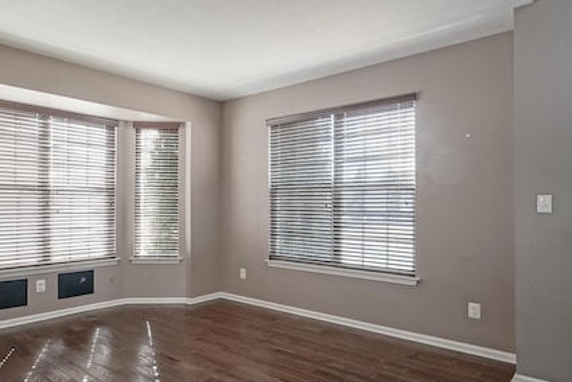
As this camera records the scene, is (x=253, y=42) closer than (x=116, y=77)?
Yes

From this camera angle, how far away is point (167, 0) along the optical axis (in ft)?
8.78

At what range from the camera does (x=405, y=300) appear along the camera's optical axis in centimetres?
384

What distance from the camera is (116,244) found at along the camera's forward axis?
471 centimetres

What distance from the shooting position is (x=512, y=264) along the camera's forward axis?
3350 mm

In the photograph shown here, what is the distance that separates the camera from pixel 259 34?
327cm

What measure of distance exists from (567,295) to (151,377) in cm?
286

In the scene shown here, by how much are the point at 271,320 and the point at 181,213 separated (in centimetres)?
172

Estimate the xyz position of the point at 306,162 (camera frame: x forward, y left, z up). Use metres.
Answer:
(4.56, -0.21, 0.32)

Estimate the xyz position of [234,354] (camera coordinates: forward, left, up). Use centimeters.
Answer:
(330, 43, -136)

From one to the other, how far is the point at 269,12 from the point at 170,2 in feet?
2.28

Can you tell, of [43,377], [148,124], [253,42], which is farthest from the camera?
[148,124]

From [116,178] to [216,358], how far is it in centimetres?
263

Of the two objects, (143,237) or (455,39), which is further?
(143,237)

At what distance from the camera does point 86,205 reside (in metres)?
4.46

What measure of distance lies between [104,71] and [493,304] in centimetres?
420

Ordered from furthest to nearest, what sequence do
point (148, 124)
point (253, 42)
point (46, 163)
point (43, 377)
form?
point (148, 124), point (46, 163), point (253, 42), point (43, 377)

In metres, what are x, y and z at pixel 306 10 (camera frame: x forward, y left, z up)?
(2.89, -0.13, 1.26)

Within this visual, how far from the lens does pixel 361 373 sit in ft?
9.90

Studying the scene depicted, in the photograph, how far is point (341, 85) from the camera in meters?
4.30

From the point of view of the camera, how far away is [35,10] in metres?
2.72

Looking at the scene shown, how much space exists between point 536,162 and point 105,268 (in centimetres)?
431
